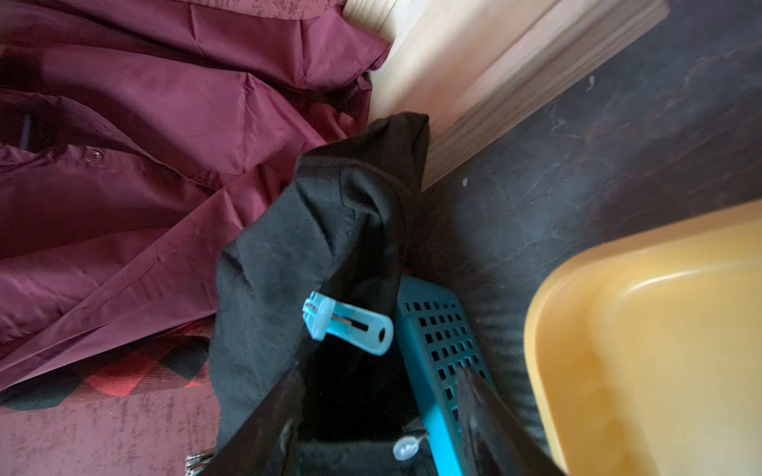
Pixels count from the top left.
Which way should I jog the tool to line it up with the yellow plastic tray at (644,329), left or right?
right
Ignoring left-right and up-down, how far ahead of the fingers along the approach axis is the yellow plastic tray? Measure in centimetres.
about 4.6 cm
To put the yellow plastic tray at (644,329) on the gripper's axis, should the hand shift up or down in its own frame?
down
